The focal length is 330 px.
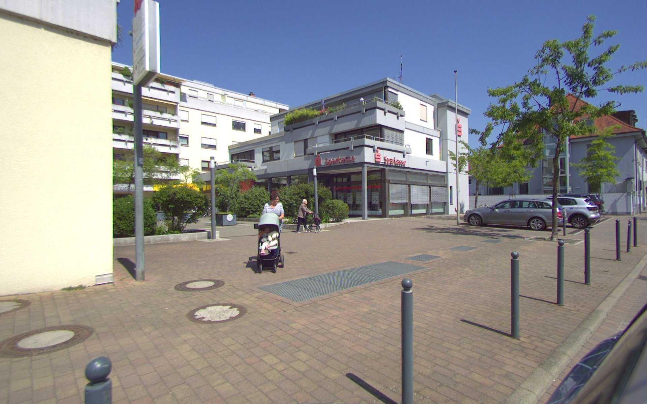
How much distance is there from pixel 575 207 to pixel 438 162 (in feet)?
37.4

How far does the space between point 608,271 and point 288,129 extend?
81.4 feet

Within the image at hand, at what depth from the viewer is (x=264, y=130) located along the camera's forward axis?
46000 millimetres

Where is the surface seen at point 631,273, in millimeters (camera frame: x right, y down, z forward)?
(6406, 1481, 6857)

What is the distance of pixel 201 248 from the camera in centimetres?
969

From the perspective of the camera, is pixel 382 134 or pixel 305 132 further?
pixel 305 132

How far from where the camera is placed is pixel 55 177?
5090mm

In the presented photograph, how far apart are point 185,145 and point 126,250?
31.2 metres

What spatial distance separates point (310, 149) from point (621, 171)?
77.5 ft

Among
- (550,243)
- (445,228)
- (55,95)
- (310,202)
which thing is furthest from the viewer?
(310,202)

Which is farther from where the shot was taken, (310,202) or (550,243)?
(310,202)

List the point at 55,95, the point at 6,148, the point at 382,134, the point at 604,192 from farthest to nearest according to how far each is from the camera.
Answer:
the point at 604,192 > the point at 382,134 > the point at 55,95 > the point at 6,148

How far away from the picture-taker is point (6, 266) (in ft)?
15.3

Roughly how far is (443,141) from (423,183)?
5.51 meters

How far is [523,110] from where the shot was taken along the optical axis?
12.1m

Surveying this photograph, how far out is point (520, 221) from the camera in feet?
52.5

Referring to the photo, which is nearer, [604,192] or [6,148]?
[6,148]

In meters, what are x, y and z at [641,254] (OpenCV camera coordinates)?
(8.77, 1.46, 9.11)

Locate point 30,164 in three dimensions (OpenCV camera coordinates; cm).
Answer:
(-423, -47, 489)

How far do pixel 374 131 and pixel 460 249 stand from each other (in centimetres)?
1786

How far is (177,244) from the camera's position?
35.9ft

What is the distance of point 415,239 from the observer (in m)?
11.8

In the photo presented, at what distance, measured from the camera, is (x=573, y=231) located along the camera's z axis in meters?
14.8
